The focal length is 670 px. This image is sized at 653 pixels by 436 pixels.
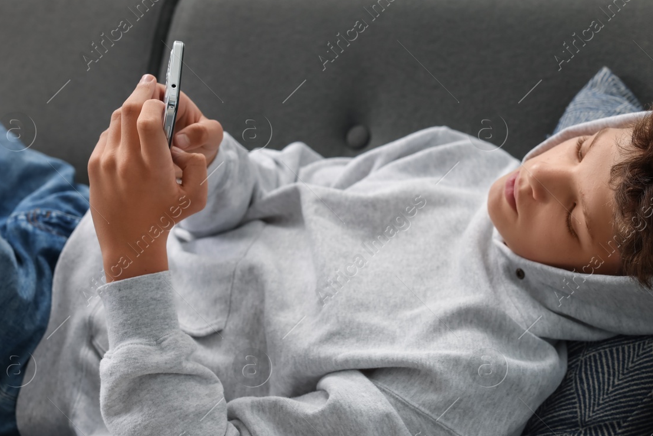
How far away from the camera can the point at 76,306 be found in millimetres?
1012

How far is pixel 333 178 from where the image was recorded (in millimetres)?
1175

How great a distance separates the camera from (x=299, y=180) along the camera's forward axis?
3.88ft

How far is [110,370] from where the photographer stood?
78 cm

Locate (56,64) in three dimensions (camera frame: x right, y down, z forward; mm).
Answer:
(-542, -308, 1405)

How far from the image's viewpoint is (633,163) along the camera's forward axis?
794 mm

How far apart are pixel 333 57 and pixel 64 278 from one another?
0.63 metres

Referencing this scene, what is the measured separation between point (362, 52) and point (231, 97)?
0.89 ft

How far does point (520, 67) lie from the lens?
1208 millimetres

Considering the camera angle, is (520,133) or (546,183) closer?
(546,183)

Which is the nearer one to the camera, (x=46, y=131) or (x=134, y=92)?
(x=134, y=92)

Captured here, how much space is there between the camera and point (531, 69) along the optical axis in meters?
1.20

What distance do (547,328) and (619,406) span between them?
0.45ft

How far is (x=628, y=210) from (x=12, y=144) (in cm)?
103

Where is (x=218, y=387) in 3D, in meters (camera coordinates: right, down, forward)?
(-0.13, 0.21, 0.83)

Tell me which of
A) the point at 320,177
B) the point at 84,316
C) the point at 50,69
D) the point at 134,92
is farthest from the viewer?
the point at 50,69

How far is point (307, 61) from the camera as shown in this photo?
1311 millimetres

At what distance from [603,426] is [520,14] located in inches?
29.4

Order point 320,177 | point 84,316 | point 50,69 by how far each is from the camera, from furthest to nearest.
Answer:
point 50,69 > point 320,177 > point 84,316

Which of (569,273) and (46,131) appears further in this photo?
(46,131)

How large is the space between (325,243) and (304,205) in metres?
0.09

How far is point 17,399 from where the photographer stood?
974 mm

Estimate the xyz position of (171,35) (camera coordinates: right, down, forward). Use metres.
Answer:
(-0.31, -0.37, 1.40)
